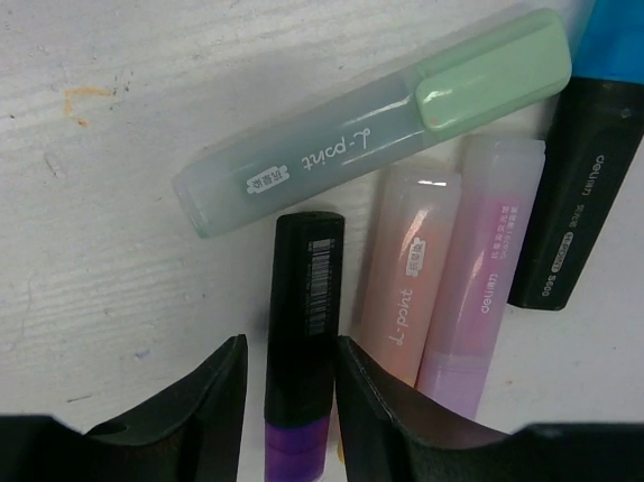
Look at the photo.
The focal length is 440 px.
Q1. Would you mind estimating how wide the highlighter at <513, 66> is? No need to be exact. Tell me briefly.
A1. A grasp on the highlighter at <513, 66> requires a jaw opening of about 1 in.

Q2. How far does the highlighter at <513, 66> extend at its longest? No need to be exact. Tell me briefly.
A2. Based on the photo, the length of the highlighter at <513, 66> is estimated at 5 in.

